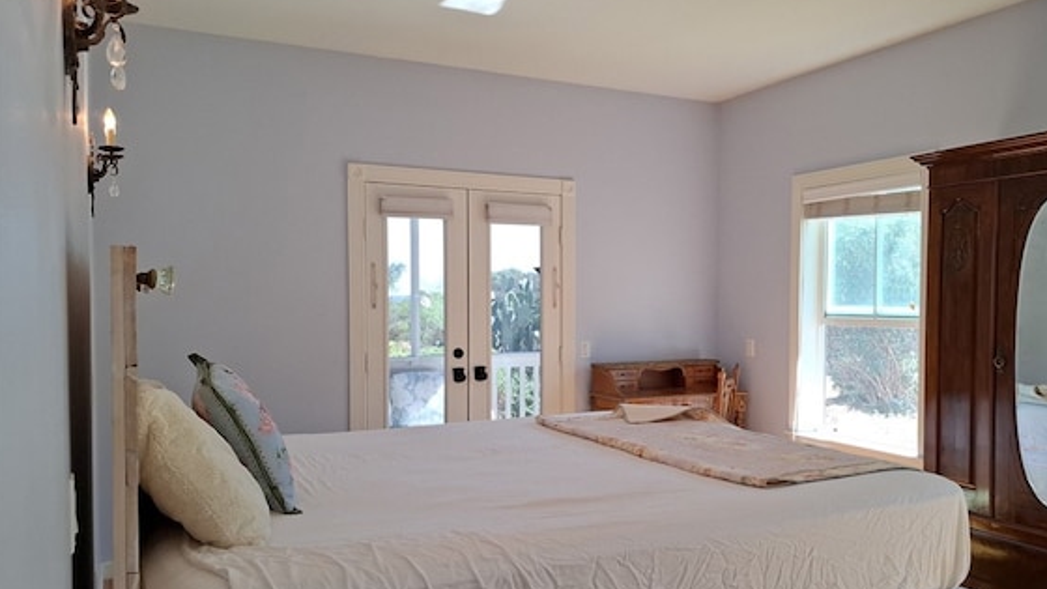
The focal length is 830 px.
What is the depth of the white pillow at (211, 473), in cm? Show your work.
Endpoints: (137, 389), (269, 534)
True span ~ 42.3 cm
Apparent span = sqrt((269 - 137)**2 + (534 - 389)**2) = 196 px
Distance from the camera = focal length * true span / apparent span = 830 * 42.3 / 196 = 179.1 cm
